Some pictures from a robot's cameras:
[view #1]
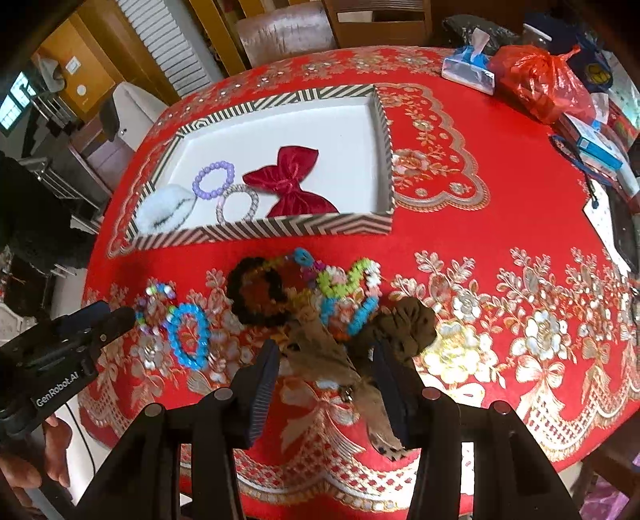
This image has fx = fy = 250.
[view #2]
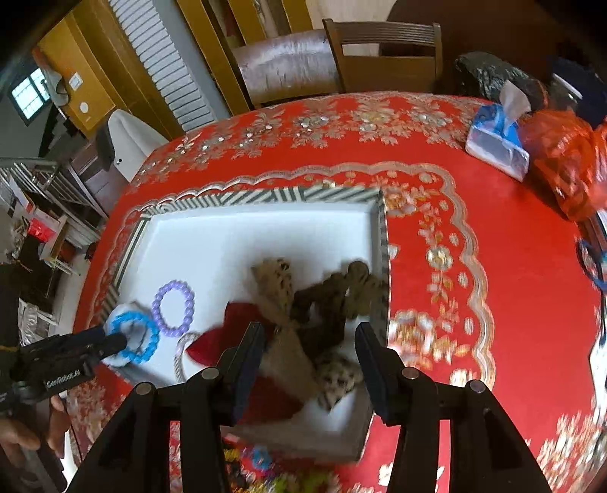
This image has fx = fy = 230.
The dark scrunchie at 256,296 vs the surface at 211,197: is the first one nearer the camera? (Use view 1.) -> yes
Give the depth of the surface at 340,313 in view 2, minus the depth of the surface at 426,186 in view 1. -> -5.3 cm
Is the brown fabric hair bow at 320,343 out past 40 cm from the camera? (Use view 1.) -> no
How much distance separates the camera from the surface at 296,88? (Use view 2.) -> roughly 65.9 cm
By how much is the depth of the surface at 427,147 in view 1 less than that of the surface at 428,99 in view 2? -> 8.6 cm
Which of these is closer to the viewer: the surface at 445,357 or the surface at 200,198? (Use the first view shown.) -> the surface at 445,357
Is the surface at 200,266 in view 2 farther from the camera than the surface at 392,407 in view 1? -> yes
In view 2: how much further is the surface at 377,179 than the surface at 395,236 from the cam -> roughly 3.7 cm
